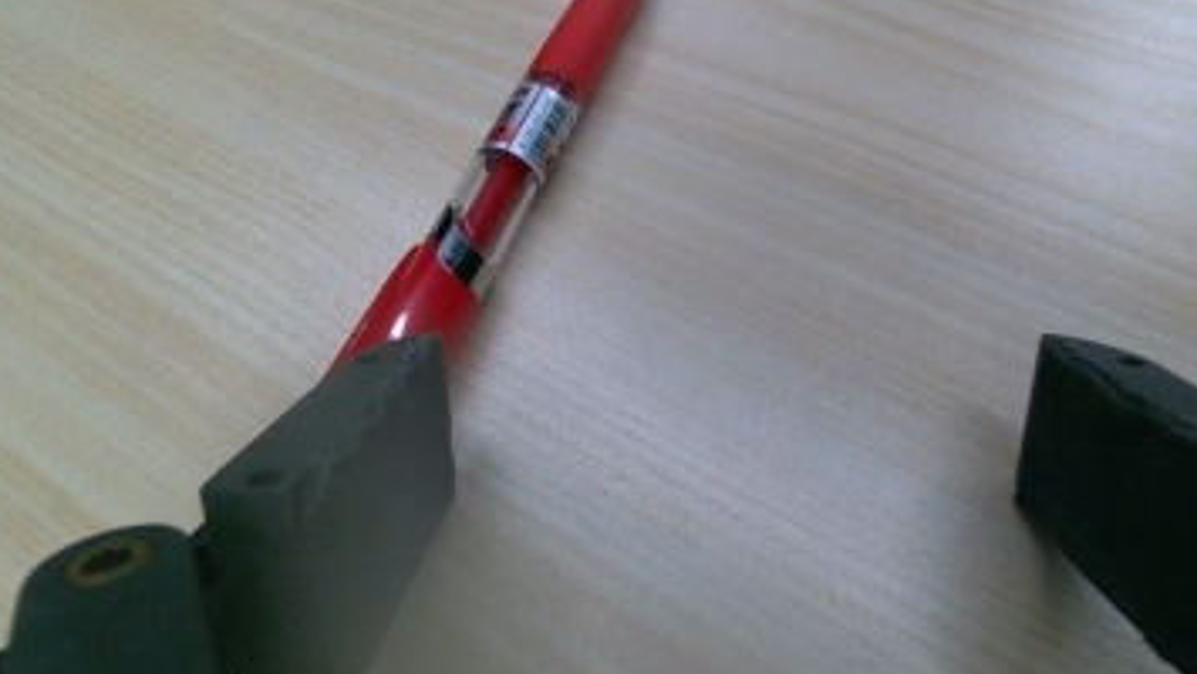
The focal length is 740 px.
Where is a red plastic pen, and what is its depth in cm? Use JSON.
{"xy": [504, 183], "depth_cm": 11.8}
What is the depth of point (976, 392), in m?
0.110
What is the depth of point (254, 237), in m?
0.124
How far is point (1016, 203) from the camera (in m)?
0.127
